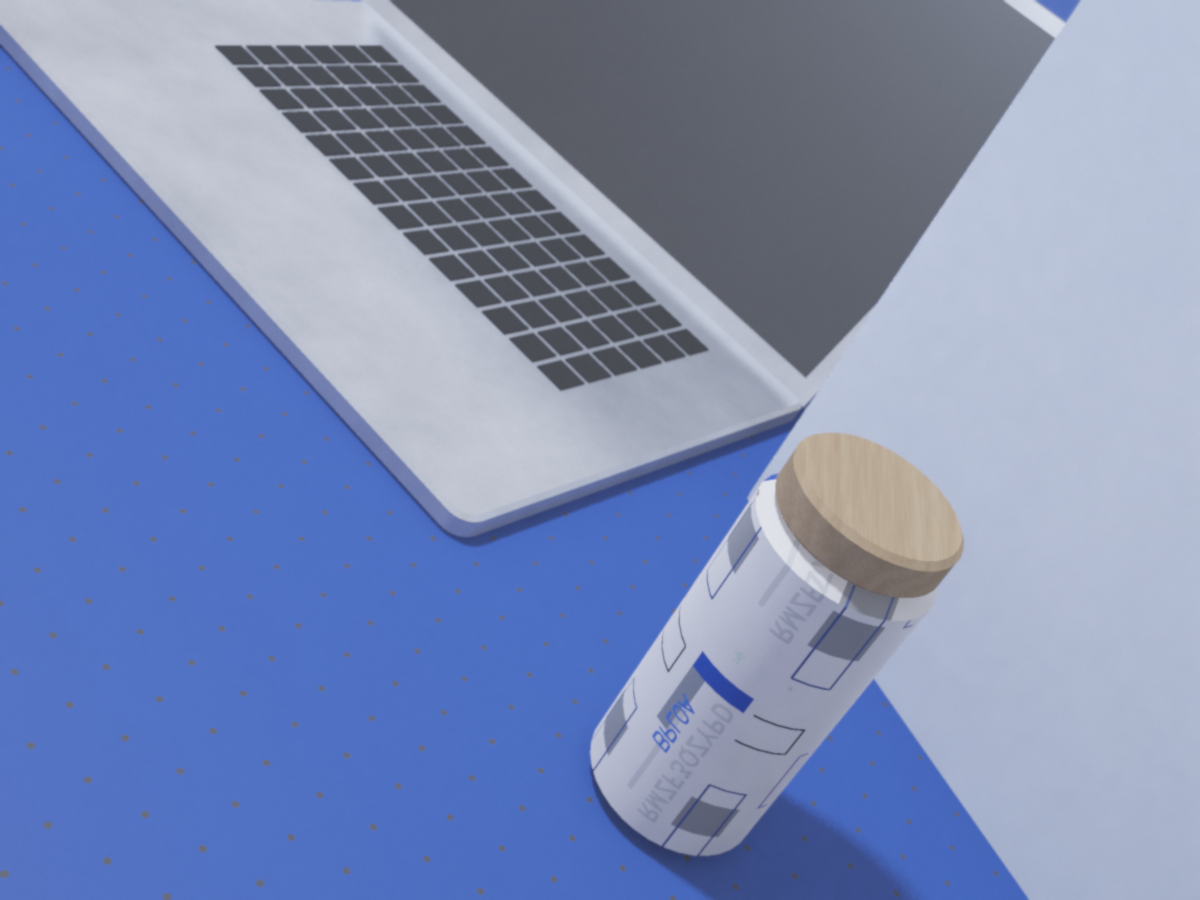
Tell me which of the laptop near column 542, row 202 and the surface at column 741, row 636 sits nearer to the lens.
The surface at column 741, row 636
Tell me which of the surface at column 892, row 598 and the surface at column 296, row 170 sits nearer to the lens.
The surface at column 892, row 598
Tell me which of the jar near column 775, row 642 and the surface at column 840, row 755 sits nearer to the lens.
The jar near column 775, row 642
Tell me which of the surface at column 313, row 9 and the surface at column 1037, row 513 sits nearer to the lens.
The surface at column 1037, row 513
